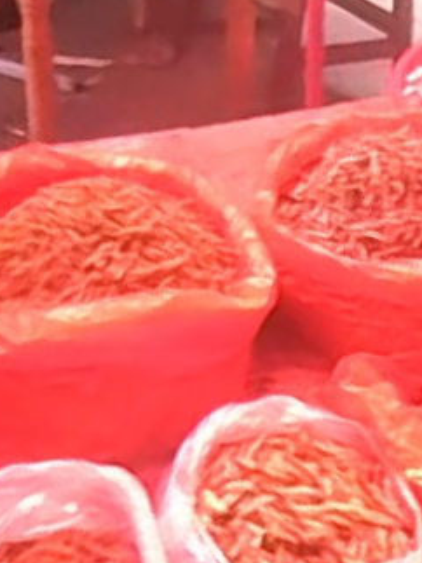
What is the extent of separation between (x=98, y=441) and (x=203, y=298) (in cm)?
13.8

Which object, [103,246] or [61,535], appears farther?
[103,246]

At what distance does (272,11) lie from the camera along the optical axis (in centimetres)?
218.6

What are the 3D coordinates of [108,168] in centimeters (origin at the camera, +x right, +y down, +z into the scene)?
(-10.4, -11.6, 103.4)

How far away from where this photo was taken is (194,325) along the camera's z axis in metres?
0.802

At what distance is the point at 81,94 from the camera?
258.9 centimetres

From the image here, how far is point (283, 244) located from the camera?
3.045 feet

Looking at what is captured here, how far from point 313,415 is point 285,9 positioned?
1539mm

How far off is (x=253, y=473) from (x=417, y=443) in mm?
124

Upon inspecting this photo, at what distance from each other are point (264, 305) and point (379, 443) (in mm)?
153

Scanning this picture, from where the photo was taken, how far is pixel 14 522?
2.371 feet

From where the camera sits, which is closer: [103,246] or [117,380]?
[117,380]

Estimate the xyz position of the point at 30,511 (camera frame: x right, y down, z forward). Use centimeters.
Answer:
(-12.4, 15.8, 72.7)

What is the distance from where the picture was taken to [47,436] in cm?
82.6

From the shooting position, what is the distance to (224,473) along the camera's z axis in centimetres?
76.4

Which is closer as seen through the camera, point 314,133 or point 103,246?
point 103,246

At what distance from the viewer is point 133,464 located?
0.814m

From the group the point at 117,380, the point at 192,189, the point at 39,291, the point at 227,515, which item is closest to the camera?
the point at 227,515

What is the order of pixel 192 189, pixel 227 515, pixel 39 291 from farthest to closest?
pixel 192 189
pixel 39 291
pixel 227 515

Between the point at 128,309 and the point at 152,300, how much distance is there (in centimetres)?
2.1

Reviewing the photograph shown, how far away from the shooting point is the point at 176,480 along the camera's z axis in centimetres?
75.5

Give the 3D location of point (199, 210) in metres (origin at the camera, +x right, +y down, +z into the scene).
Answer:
(-0.011, -0.072, 1.011)

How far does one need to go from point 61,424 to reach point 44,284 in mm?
130
